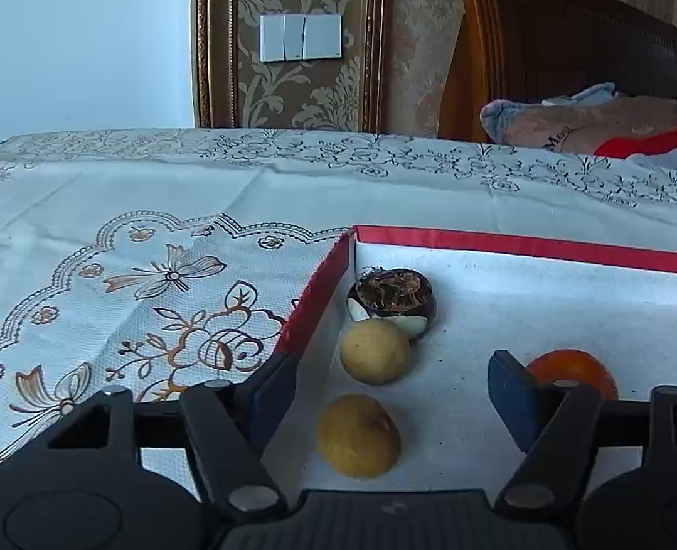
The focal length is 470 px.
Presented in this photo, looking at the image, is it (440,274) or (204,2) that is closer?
(440,274)

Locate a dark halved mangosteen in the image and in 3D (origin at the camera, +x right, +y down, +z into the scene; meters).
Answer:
(394, 299), at (0.026, 0.011, 0.217)

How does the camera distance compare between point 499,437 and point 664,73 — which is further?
point 664,73

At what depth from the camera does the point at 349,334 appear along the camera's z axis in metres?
0.196

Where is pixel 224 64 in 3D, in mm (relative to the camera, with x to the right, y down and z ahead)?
(-212, -369, 763)

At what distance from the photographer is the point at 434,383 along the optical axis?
0.202 m

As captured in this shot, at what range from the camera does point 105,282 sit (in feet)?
0.894

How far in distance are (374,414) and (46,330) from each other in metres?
0.192

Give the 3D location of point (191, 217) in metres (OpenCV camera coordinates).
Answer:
(-0.114, -0.043, 0.349)

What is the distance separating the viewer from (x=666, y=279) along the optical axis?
23.4 cm

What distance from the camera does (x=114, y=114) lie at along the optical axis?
76.1cm

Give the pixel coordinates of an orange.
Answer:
[576, 370]

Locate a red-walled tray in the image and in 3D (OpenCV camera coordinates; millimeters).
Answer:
(554,248), at (122, -14, 246)

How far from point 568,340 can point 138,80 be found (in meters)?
0.807

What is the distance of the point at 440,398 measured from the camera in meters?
0.195

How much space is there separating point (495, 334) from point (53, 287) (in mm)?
267

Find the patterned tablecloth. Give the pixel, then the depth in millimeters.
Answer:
(84,269), 284 millimeters

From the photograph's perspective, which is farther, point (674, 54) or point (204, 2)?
point (674, 54)

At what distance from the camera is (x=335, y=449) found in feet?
0.512

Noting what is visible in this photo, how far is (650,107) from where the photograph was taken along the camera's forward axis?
1227 mm

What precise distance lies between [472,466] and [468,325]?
0.287 ft
